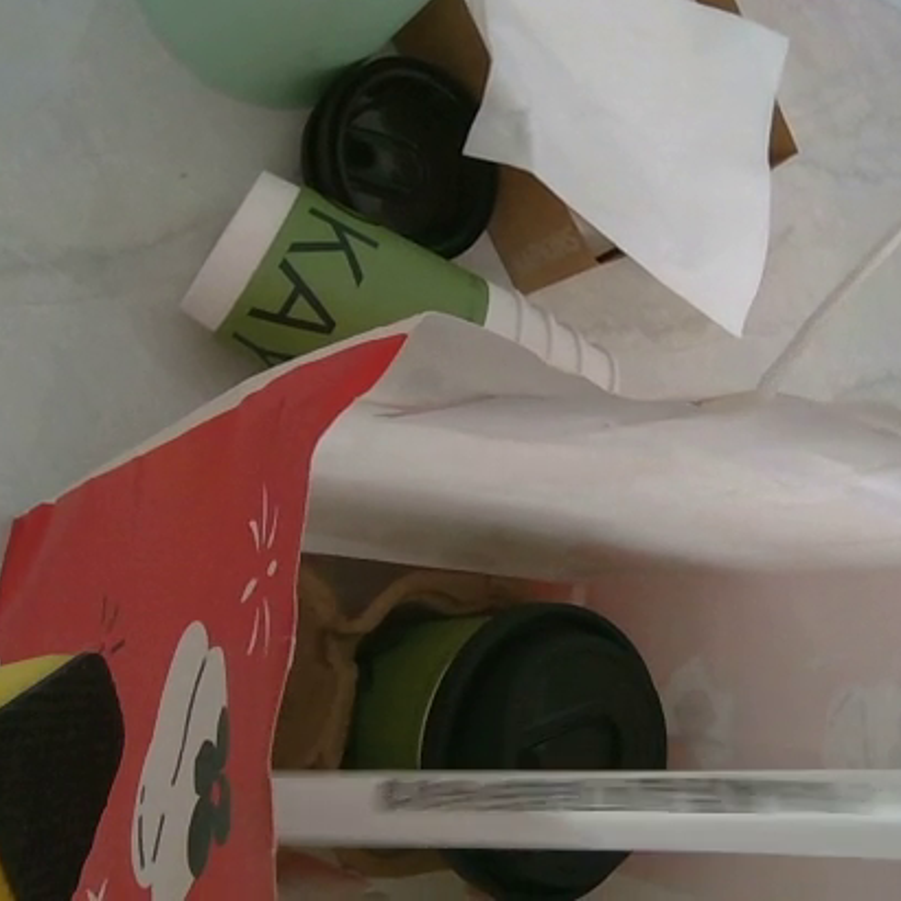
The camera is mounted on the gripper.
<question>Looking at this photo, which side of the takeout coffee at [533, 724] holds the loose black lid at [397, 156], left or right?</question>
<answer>Left</answer>
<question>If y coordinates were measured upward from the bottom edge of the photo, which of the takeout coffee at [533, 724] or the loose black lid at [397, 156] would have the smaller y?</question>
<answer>The takeout coffee</answer>
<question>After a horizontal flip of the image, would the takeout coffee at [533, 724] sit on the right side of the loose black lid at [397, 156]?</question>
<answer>No</answer>
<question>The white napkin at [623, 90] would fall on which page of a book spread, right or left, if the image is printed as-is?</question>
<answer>Right</answer>
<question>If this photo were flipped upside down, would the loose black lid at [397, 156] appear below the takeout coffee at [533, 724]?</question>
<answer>Yes</answer>
